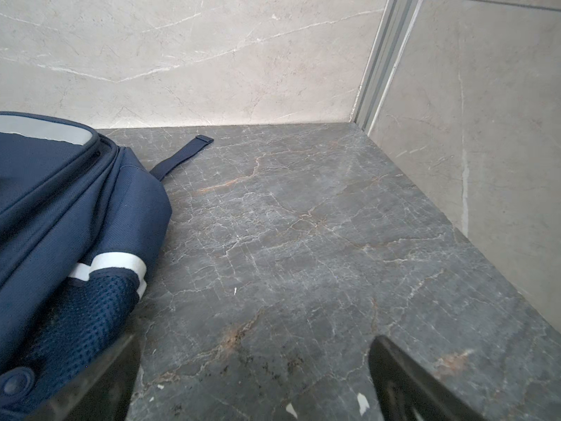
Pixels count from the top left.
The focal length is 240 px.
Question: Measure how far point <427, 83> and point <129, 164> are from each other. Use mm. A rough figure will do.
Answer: Roughly 413 millimeters

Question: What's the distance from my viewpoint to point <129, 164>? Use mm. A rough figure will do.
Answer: Roughly 210 millimeters

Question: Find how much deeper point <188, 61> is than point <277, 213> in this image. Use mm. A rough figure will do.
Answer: Roughly 78 millimeters

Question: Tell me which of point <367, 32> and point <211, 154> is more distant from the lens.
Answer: Point <367, 32>

